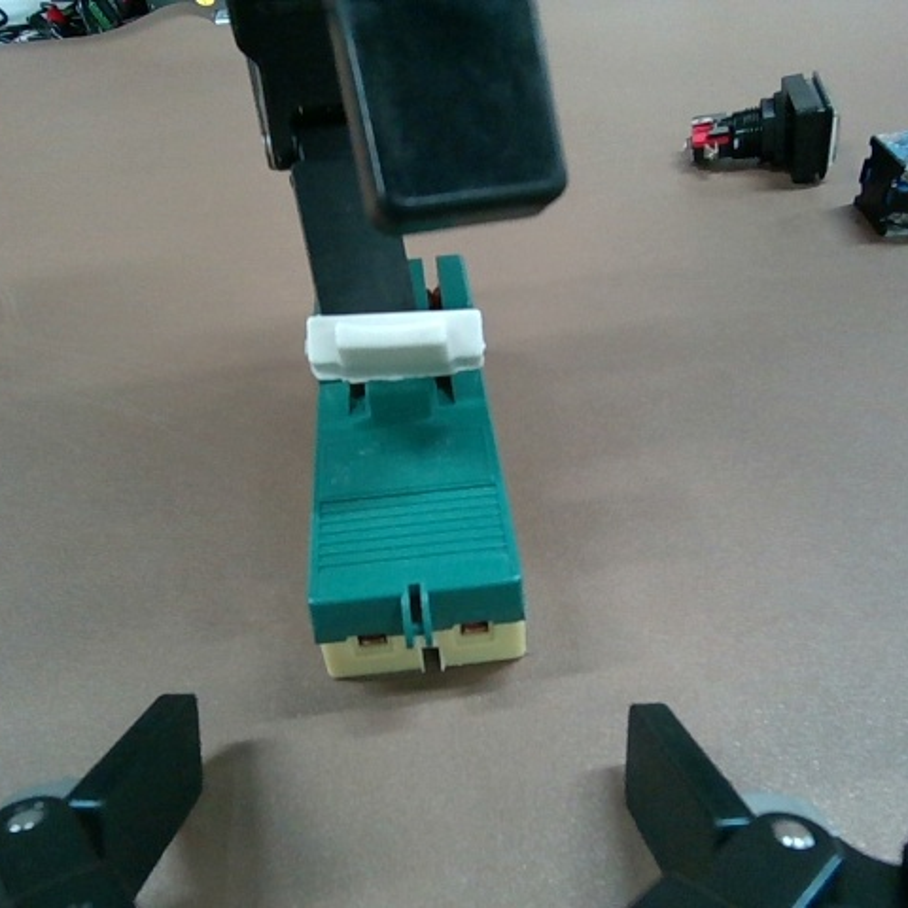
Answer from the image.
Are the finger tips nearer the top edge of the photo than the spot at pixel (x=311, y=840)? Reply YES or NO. YES
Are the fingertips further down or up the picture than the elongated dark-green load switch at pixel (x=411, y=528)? down
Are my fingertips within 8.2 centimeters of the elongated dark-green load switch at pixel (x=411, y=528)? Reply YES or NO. YES
